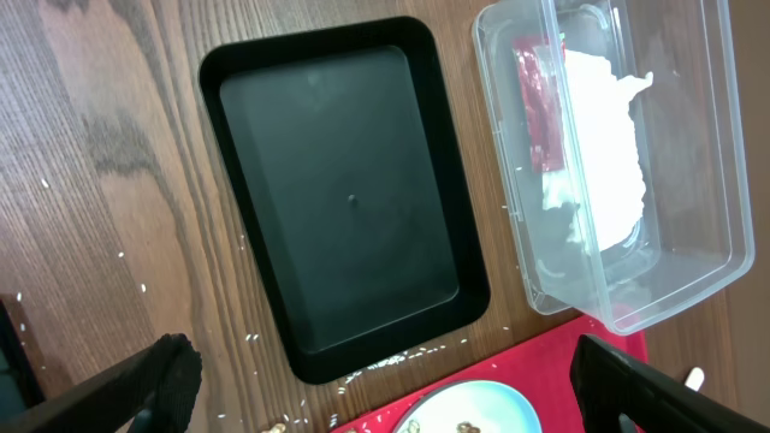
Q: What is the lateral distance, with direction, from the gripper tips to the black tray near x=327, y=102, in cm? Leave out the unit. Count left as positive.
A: +5.0
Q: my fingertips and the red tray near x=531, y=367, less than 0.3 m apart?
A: No.
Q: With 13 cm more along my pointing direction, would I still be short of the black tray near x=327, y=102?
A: Yes.
